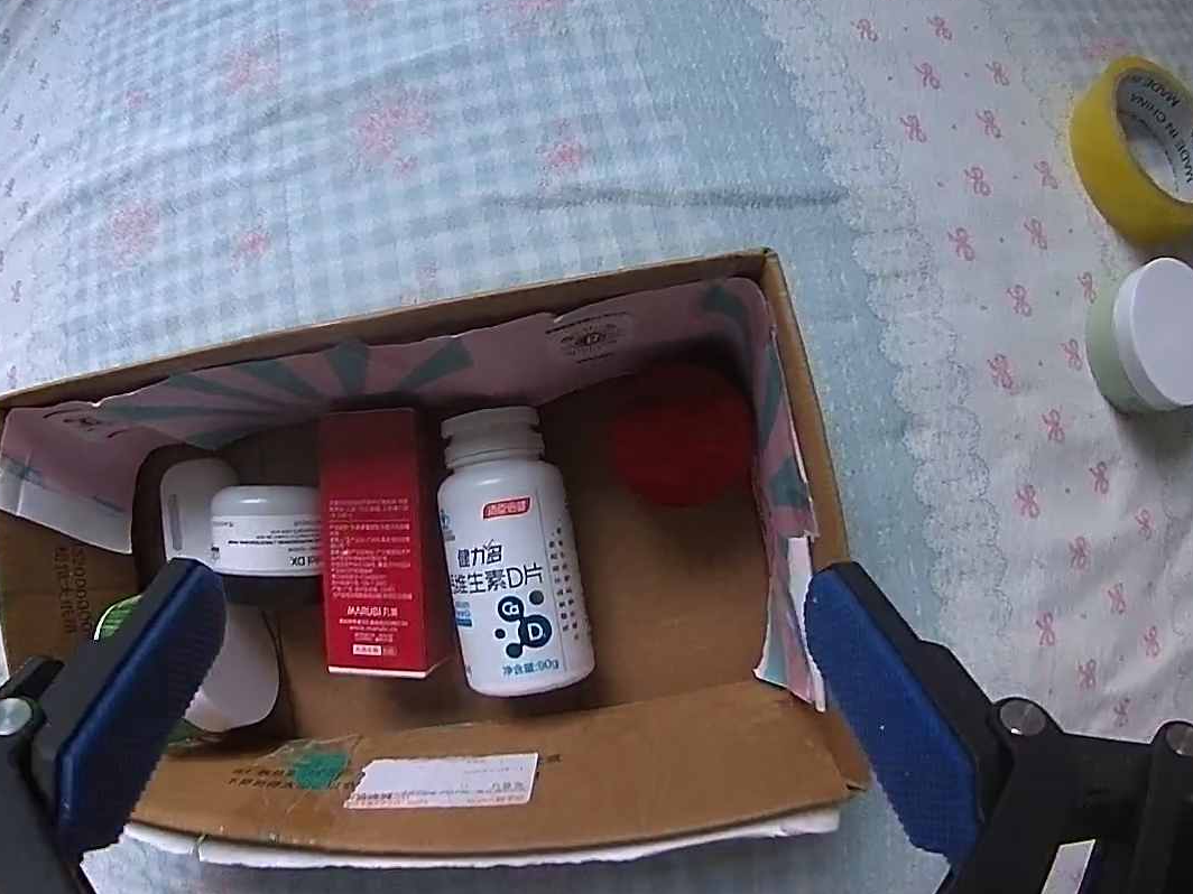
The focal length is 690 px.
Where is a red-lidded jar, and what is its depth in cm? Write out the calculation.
Location: (678, 436)
Edge pixels: (682, 361), (682, 508)
Apparent size = 508 - 361 = 147 px
Real size ≈ 5.3 cm
Distance = focal length · real size / apparent size = 690 · 5.3 / 147 = 24.9 cm
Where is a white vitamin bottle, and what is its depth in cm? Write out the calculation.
Location: (515, 555)
Edge pixels: (486, 409), (535, 694)
Apparent size = √((535 - 486)² + (694 - 409)²) = 289 px
Real size ≈ 10.6 cm
Distance = focal length · real size / apparent size = 690 · 10.6 / 289 = 25.3 cm
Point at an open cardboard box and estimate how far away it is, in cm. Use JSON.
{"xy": [621, 773], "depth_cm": 19.4}
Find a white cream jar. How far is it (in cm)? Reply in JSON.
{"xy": [262, 530], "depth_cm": 24.9}
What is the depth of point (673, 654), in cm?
25.3
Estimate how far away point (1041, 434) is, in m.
0.24
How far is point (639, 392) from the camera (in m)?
0.24
